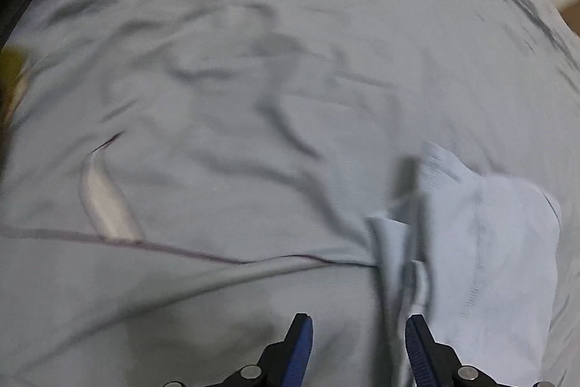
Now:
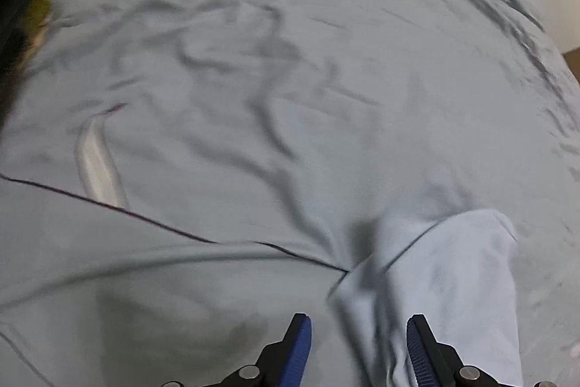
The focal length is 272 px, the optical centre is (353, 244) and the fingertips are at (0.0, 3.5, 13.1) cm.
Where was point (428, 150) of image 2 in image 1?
[454, 128]
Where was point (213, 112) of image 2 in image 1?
[220, 123]
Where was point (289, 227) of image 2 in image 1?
[325, 232]
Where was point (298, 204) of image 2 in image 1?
[331, 206]
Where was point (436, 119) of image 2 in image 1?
[456, 94]
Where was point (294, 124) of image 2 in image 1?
[311, 121]
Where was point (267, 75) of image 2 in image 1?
[271, 74]
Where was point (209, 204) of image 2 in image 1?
[233, 222]
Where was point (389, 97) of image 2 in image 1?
[404, 77]
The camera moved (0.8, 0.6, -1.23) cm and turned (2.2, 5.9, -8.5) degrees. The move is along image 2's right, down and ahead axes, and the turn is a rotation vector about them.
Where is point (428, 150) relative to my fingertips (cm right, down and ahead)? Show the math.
Same point in image 1: (454, 128)
Lens distortion: too large to triangulate
Depth by eye ~ 20.0 cm
Right of the camera ~ 5.9 cm
Down from the camera ~ -7.5 cm
From the fingertips = (right, down, depth) - fingertips = (5.9, -7.5, 20.0) - (0.0, 3.5, 13.1) = (5.9, -11.0, 6.9) cm
Between the fingers? no
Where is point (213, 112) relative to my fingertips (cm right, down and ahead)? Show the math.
Same point in image 1: (220, 123)
Lens distortion: too large to triangulate
Depth by eye ~ 13.7 cm
Right of the camera ~ -8.6 cm
Down from the camera ~ -8.2 cm
From the fingertips = (right, down, depth) - fingertips = (-8.6, -8.2, 13.7) - (0.0, 3.5, 13.1) = (-8.6, -11.7, 0.6) cm
Between the fingers? no
